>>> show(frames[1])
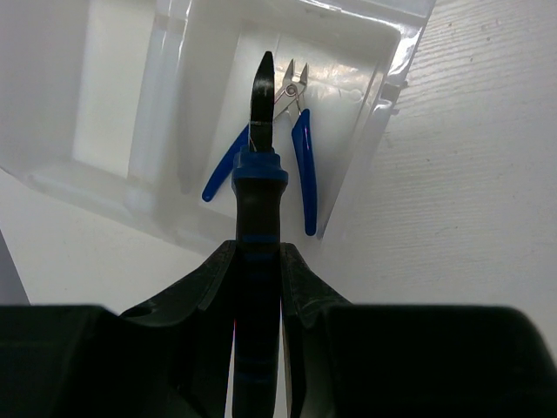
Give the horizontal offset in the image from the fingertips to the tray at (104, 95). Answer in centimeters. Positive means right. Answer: -13.1
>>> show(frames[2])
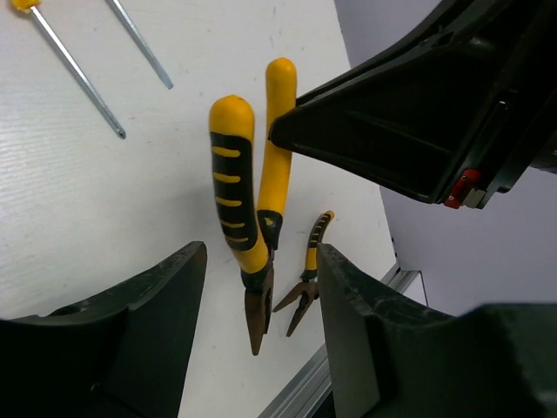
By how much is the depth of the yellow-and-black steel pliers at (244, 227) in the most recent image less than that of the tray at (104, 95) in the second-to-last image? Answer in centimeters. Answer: 15.2
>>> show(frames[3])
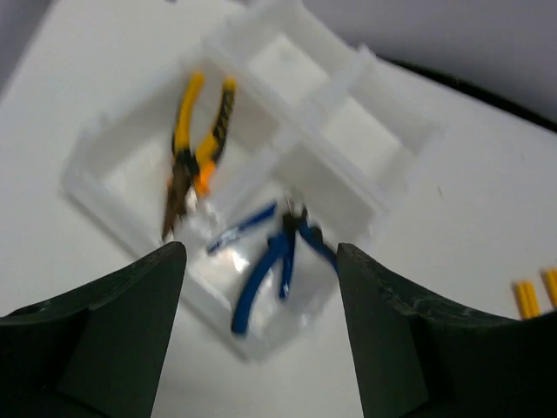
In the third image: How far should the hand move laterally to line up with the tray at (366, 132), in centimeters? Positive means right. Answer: 12.5
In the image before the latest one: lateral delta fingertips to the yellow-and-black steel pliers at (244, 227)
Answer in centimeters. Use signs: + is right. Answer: -0.4
